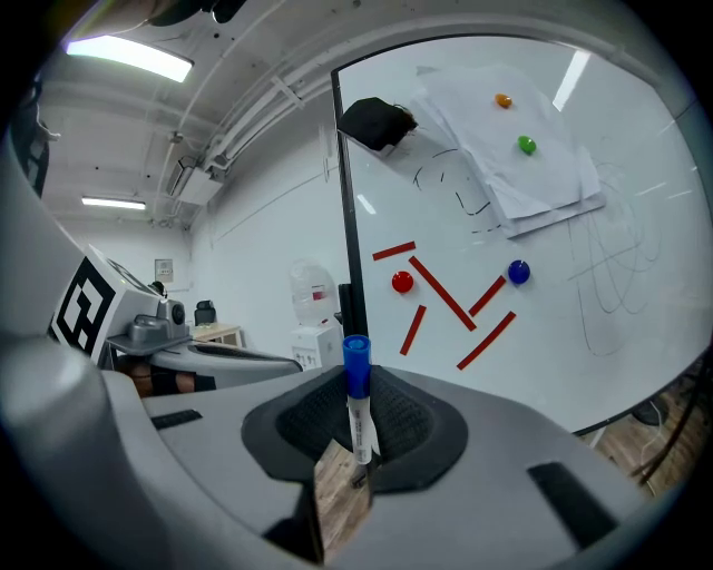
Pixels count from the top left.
The spot at column 274, row 286 farther than the spot at column 490, row 168 by?
A: 4.85m B: 0.83m C: 1.50m D: 2.69m
Answer: C: 1.50m
The spot at column 256, row 241 farther than the spot at column 430, row 307 by?
A: 1.57m B: 2.93m
Answer: A: 1.57m
The spot at column 233, row 184 farther than the spot at column 443, row 249 by?
A: 1.86m B: 2.69m C: 1.29m D: 0.89m
Answer: A: 1.86m
Let me check the distance from the spot at column 443, row 249 to the spot at column 274, row 286.
A: 1.77m B: 1.04m C: 0.62m
Answer: A: 1.77m
